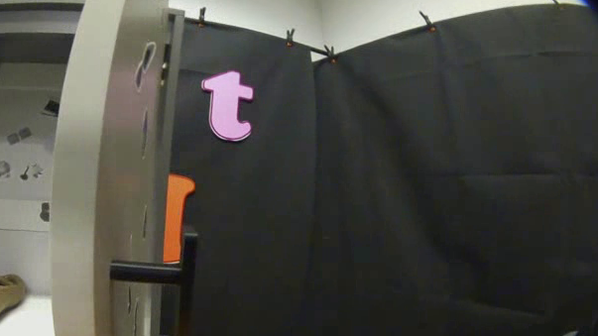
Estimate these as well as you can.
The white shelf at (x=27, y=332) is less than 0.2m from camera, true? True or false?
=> False
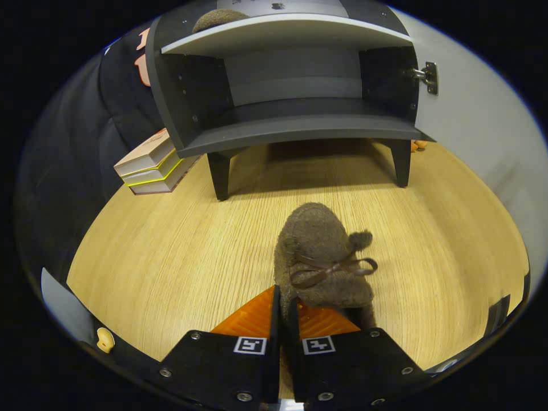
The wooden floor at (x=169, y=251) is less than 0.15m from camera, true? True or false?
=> False
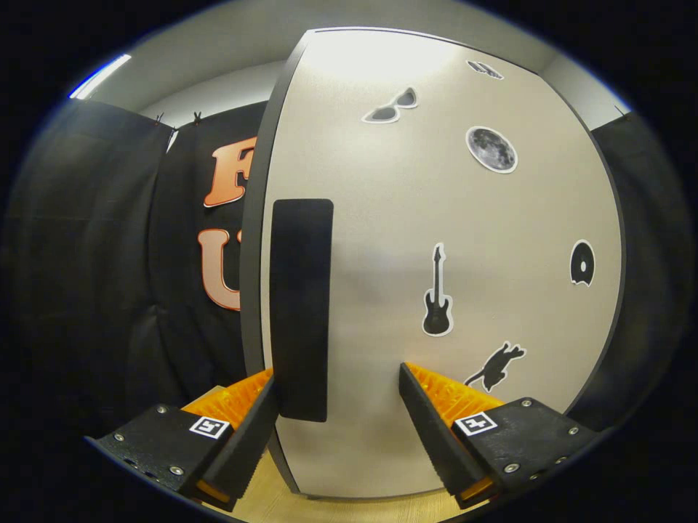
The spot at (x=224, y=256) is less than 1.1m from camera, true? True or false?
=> True
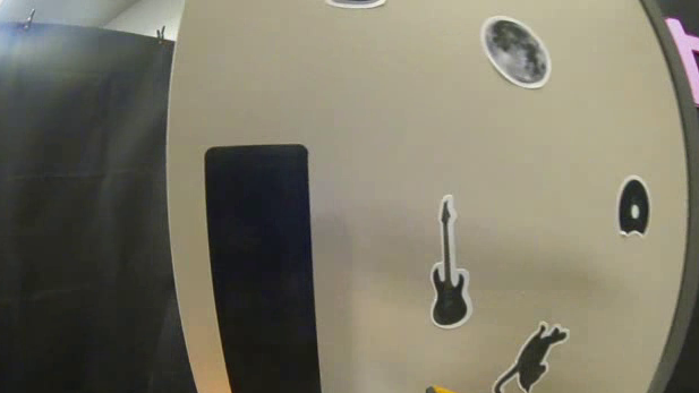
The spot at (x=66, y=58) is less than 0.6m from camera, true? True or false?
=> False
